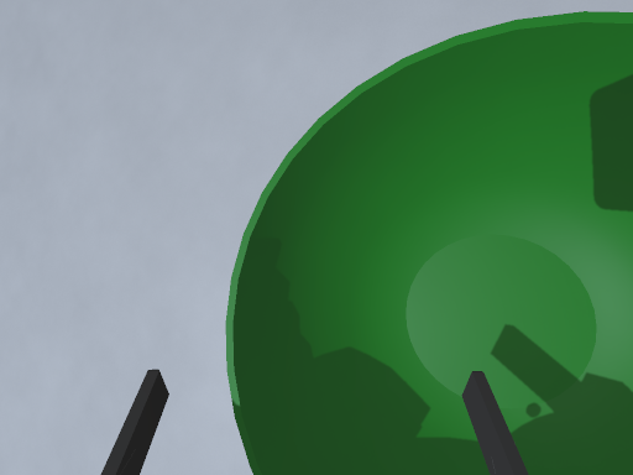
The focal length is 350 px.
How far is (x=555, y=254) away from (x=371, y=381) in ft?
0.316

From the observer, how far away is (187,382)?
0.699ft

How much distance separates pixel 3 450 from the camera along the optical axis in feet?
0.872

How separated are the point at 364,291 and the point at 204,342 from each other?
0.106 metres

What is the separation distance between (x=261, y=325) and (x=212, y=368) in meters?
0.093

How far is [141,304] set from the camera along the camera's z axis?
0.757 ft

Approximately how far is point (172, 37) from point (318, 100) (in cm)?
12.4

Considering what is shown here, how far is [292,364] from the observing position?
0.472 feet

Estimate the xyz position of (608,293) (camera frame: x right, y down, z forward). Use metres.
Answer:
(0.116, 0.022, 0.140)

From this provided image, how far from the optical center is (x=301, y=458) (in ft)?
0.422

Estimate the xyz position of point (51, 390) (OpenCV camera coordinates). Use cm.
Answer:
(-19.1, 11.0, 25.3)

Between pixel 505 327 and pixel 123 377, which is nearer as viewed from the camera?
pixel 505 327

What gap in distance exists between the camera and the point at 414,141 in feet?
0.458

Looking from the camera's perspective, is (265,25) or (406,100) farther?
(265,25)

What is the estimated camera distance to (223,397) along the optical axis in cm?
20.3

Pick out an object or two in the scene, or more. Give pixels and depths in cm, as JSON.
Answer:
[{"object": "bowl", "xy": [449, 264], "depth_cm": 16.3}]

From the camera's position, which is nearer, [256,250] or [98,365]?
[256,250]

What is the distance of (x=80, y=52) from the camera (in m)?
0.275
